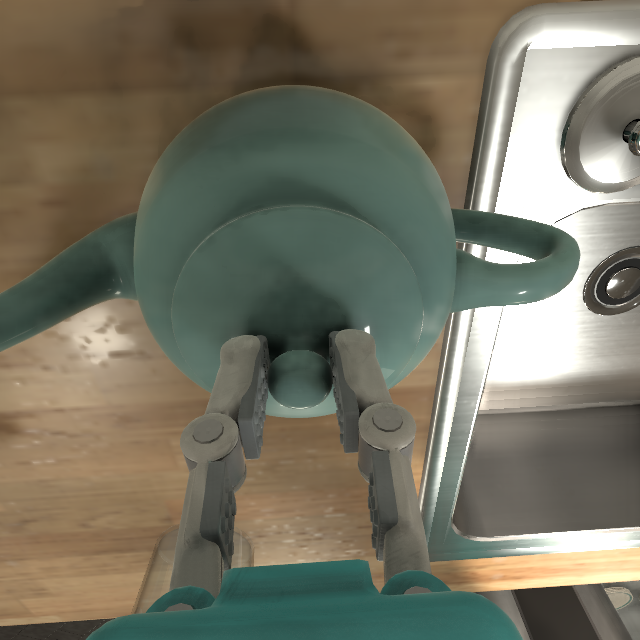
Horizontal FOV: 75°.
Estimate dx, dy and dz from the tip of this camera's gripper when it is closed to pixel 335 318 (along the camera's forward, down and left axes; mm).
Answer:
(8, -17, -11)

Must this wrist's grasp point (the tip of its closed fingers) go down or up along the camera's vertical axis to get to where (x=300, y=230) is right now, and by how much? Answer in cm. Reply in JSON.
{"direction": "up", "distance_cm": 4.2}

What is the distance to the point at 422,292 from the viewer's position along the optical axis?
5.75 inches

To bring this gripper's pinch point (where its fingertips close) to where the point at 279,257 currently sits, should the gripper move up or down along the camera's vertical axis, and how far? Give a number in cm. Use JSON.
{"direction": "up", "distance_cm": 3.5}

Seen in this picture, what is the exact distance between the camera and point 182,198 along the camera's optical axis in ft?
0.425

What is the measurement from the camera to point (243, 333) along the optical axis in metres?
0.129

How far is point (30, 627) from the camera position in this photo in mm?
2513

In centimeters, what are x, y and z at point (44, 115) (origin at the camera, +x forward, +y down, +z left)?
(20.8, -10.3, 13.9)

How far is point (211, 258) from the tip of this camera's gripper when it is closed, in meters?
0.044

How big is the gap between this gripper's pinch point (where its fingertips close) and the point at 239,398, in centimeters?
2.3

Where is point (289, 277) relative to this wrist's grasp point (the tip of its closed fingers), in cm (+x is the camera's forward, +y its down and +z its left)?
(0.2, -2.9, 0.3)

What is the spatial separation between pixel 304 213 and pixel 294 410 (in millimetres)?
75

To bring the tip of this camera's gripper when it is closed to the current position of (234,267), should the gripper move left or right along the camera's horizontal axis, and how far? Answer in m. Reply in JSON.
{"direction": "left", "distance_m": 0.019}

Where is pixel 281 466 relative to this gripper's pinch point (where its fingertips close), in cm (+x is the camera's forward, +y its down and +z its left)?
(25.0, 11.5, 2.9)

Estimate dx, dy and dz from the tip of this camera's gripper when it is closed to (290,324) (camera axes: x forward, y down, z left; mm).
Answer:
(7, -15, 3)

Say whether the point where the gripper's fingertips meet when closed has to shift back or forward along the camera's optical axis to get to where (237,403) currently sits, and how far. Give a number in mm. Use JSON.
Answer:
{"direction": "back", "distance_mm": 18}

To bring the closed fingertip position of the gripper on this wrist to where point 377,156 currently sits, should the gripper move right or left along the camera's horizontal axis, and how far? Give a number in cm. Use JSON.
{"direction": "right", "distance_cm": 2.4}

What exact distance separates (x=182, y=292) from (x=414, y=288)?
0.243 feet

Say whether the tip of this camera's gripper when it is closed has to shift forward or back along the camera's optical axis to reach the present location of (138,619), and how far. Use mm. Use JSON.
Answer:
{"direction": "back", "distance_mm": 66}

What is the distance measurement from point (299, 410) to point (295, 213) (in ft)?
0.247
